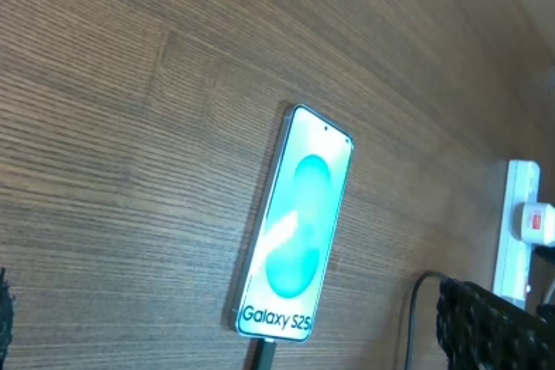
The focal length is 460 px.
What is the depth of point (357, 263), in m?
0.356
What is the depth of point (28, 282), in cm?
19.2
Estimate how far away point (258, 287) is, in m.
0.274
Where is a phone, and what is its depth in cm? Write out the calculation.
Pixel: (314, 147)
Edges: (270, 337), (320, 116)
Span in the image = √((320 − 270)² + (337 − 116)²) = 227 px
Actual span ≈ 14.6 cm
Depth = focal length × actual span ÷ span in the image = 460 × 14.6 ÷ 227 = 29.6 cm
